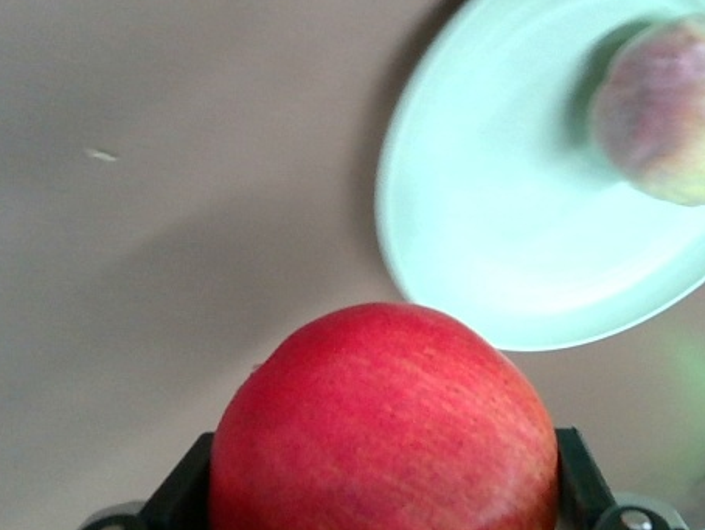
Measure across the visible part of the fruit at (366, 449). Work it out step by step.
Physical size: about 7.3 cm
Opposite edges: (213, 449), (556, 449)
Apparent size = 556 - 213 = 343 px
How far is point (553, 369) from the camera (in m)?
0.393
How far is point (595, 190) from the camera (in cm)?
30.4
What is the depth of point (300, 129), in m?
0.248
